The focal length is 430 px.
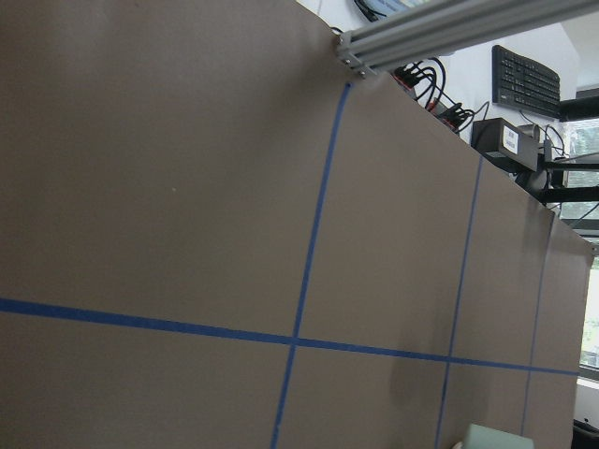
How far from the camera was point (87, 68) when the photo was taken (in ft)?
1.245

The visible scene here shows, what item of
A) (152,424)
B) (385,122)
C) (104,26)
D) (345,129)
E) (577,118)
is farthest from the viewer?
(577,118)

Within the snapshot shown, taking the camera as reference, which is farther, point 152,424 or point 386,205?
point 386,205

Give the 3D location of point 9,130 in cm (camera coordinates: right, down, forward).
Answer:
(-23.0, -7.6, 34.4)

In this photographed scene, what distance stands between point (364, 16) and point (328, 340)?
56.1 cm

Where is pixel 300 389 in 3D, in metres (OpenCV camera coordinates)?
(0.002, 0.211, 0.560)

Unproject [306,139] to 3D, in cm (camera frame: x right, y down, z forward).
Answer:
(0.9, -11.0, 55.0)

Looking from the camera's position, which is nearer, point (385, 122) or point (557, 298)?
point (385, 122)

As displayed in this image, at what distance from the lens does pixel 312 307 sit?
567 mm

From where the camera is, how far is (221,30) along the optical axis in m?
0.465

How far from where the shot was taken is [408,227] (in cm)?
70.1

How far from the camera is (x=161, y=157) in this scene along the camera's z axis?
1.401 ft

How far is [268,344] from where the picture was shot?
522 millimetres

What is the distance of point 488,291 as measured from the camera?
2.925 ft

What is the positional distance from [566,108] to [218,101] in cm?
133.0

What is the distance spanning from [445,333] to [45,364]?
0.645 m

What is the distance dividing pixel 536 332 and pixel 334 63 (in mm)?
874

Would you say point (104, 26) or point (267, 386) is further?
point (267, 386)

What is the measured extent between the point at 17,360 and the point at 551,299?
3.876 ft

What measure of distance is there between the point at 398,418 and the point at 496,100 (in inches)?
31.95

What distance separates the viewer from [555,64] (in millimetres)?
1380

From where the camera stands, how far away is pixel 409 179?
0.698 meters

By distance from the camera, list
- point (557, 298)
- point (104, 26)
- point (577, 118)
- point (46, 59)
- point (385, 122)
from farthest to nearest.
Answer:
1. point (577, 118)
2. point (557, 298)
3. point (385, 122)
4. point (104, 26)
5. point (46, 59)
